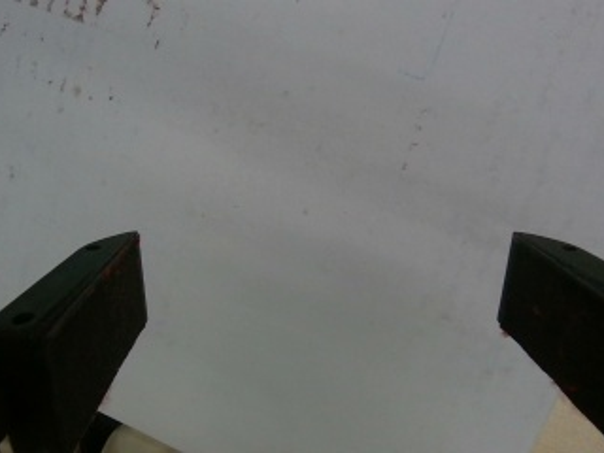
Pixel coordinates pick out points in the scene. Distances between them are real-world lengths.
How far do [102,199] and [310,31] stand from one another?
0.554ft

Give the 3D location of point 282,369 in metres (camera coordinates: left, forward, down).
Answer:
(0.013, 0.260, 0.091)

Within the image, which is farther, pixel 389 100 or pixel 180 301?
pixel 180 301

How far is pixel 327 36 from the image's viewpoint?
23.8cm

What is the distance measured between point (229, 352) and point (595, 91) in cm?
25.7

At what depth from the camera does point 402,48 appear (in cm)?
23.4

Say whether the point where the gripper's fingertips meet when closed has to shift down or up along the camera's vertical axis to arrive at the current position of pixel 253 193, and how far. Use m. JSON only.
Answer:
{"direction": "up", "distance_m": 0.029}

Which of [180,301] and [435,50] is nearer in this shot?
[435,50]

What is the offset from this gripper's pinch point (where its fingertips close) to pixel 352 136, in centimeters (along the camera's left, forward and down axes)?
(-2.6, 12.9, -6.1)

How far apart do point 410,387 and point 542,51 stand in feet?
0.668

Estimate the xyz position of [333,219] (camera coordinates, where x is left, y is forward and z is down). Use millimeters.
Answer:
(-18, 247, -4)

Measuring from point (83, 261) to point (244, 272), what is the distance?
180 millimetres

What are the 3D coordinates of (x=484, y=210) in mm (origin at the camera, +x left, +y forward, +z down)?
(-102, 236, -9)

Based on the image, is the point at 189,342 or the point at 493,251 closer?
the point at 493,251

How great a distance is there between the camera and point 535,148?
0.754ft

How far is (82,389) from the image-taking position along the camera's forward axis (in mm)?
68

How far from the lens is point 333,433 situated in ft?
0.853

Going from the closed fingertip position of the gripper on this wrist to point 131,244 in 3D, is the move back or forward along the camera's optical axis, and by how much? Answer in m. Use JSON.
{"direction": "back", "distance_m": 0.026}

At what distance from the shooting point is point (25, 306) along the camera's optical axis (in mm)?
63

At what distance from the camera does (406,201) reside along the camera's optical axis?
0.241 metres

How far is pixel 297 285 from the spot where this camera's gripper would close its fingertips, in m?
0.144

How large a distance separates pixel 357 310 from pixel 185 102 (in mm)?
166

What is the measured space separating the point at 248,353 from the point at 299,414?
0.165 ft

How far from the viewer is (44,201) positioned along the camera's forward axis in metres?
0.270

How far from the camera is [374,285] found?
24.7 centimetres
